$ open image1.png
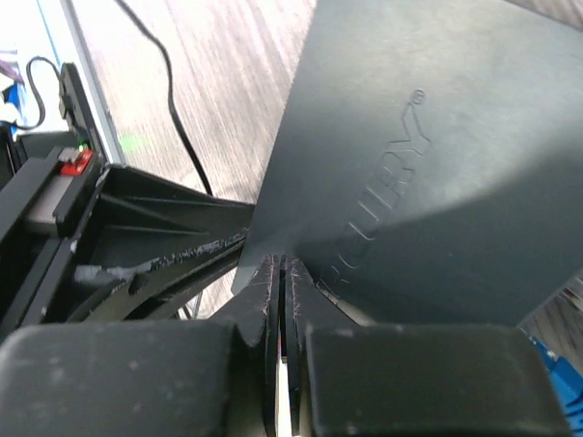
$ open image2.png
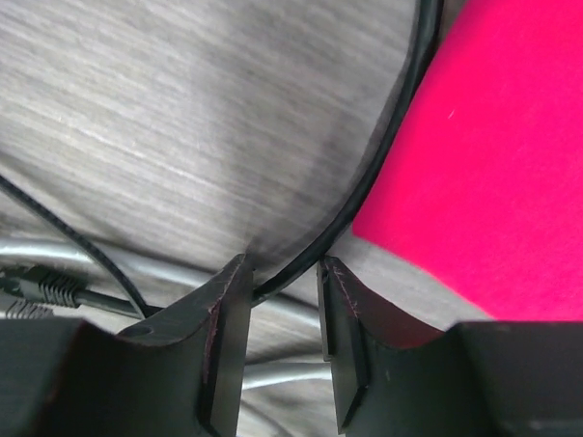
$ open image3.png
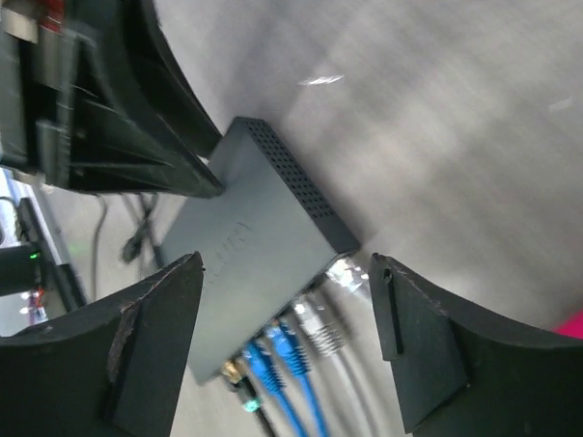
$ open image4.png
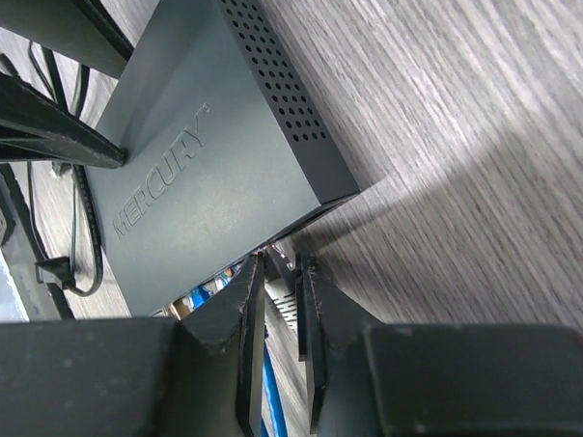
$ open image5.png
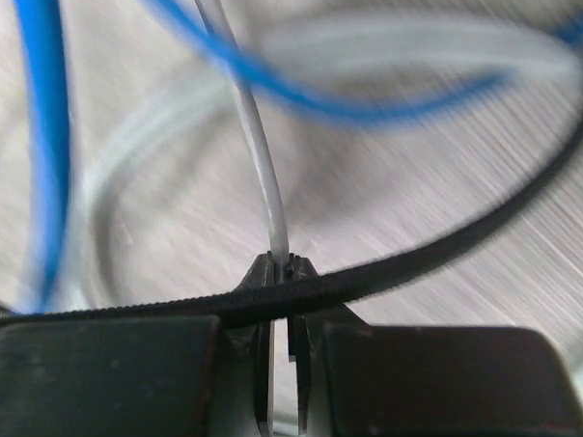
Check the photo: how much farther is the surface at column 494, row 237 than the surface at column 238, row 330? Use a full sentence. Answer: The difference in camera distance, the surface at column 494, row 237 minus the surface at column 238, row 330, is 9.1 cm.
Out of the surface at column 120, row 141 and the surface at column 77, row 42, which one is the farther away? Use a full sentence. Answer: Of the surface at column 120, row 141 and the surface at column 77, row 42, the one sitting further away is the surface at column 120, row 141.
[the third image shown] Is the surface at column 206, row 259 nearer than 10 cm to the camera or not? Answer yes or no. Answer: No.
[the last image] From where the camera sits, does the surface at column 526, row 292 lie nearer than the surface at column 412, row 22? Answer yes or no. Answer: No.
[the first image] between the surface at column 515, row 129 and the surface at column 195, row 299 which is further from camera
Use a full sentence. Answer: Looking at the surface at column 515, row 129 and the surface at column 195, row 299, the one further back is the surface at column 195, row 299.
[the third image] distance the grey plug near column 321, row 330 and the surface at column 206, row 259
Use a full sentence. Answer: As the crow flies, the grey plug near column 321, row 330 to the surface at column 206, row 259 is 8.7 cm.
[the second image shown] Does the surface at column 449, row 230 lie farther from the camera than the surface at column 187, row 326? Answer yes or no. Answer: Yes.
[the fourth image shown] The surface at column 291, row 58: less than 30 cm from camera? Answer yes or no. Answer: Yes.
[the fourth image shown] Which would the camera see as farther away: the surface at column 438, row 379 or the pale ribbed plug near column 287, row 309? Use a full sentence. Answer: Between the surface at column 438, row 379 and the pale ribbed plug near column 287, row 309, the greater distance from the camera belongs to the pale ribbed plug near column 287, row 309.
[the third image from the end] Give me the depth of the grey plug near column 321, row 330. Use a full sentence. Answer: The grey plug near column 321, row 330 has a depth from the camera of 19.8 cm.
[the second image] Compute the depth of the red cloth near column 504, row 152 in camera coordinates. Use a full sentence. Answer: The distance from the camera to the red cloth near column 504, row 152 is 11.5 cm.
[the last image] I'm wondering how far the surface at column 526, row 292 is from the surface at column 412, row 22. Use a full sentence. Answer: As the crow flies, the surface at column 412, row 22 to the surface at column 526, row 292 is 14.3 cm.
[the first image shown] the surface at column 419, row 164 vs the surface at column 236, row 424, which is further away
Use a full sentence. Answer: Ranking the surface at column 419, row 164 and the surface at column 236, row 424 by depth, the farther comes out as the surface at column 419, row 164.
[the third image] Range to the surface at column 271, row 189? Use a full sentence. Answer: The depth of the surface at column 271, row 189 is 19.9 cm.
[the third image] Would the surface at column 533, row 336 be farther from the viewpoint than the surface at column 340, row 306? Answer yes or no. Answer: No.
